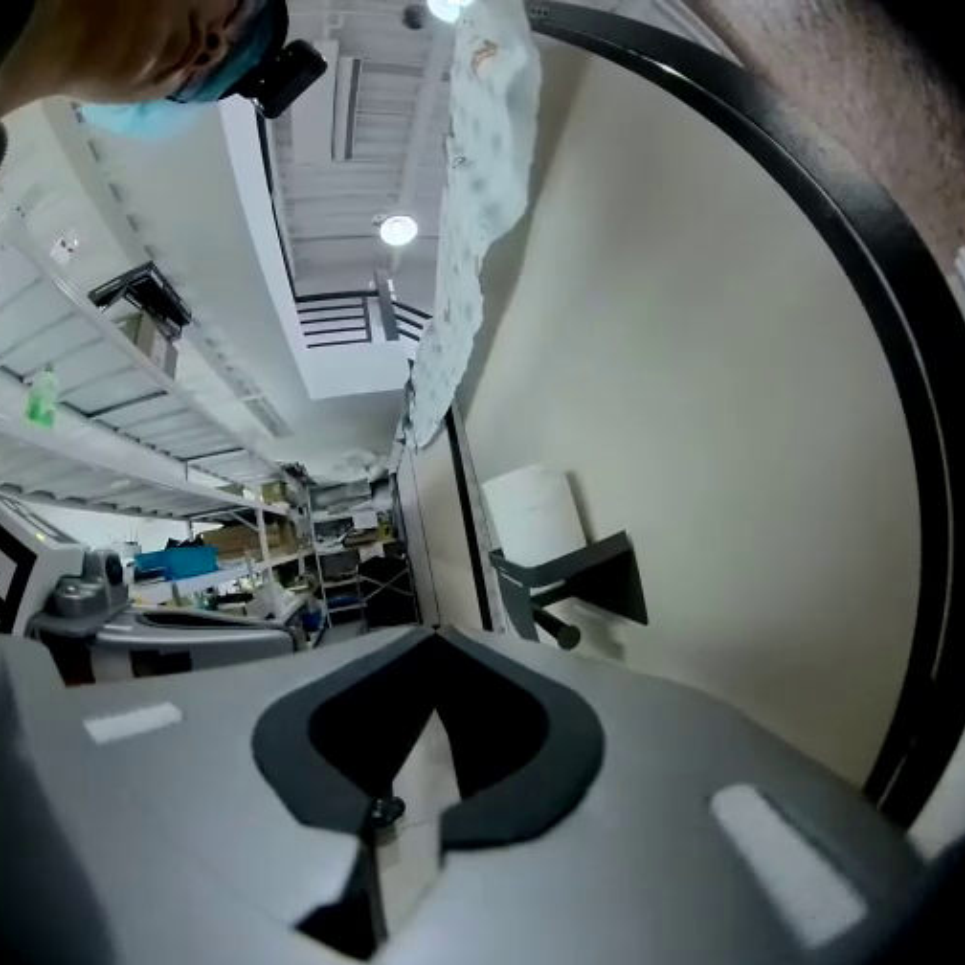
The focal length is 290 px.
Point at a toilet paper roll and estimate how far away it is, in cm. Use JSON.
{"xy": [531, 506], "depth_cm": 29.3}
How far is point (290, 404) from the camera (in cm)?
274.2
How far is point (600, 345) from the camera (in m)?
0.231
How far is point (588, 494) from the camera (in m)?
0.304
